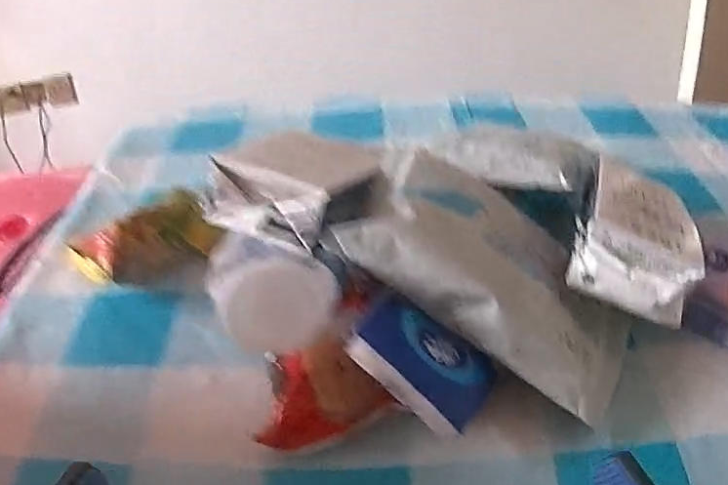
Prompt: I need the length of the blue tissue pack.
Response: about 5.6 cm

Prompt: How far off is the blue tissue pack from whoever took this picture?
Response: about 21.6 cm

